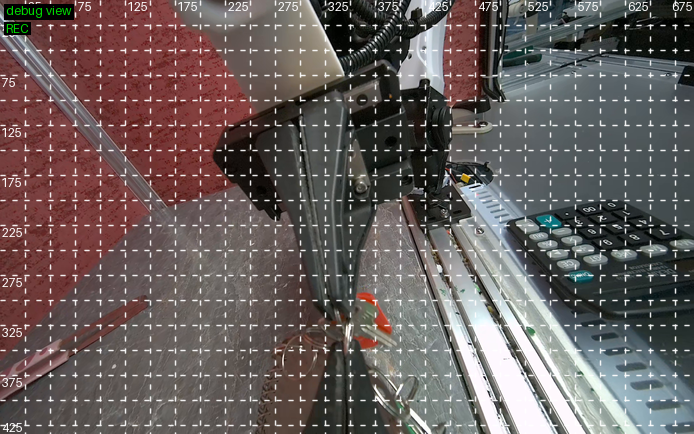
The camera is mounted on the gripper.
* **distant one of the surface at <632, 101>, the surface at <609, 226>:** The surface at <632, 101>
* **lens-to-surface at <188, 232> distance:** 56 centimeters
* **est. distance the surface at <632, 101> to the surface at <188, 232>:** 90 centimeters
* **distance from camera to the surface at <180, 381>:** 28 centimeters
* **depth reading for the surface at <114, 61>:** 58 centimeters
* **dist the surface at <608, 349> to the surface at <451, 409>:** 13 centimeters
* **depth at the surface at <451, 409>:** 19 centimeters
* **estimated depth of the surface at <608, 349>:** 19 centimeters
